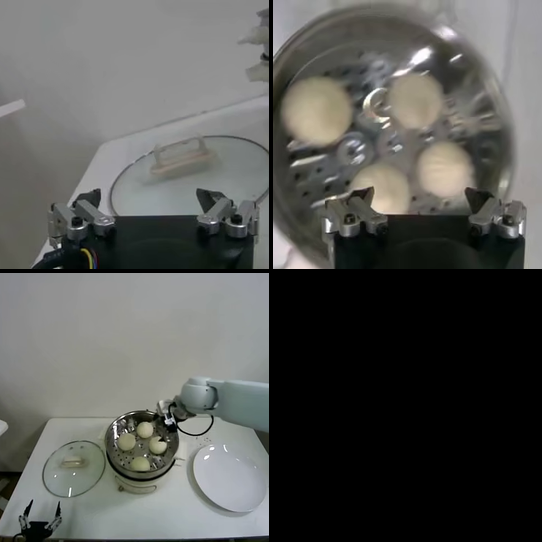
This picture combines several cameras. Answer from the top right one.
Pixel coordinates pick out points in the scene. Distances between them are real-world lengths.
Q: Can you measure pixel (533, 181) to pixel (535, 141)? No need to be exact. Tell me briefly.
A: Going straight from pixel (533, 181) to pixel (535, 141) covers 4 in.
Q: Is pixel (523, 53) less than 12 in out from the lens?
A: Nope
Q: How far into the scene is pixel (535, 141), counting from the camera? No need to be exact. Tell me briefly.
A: The distance between the lens and pixel (535, 141) is 22 in.
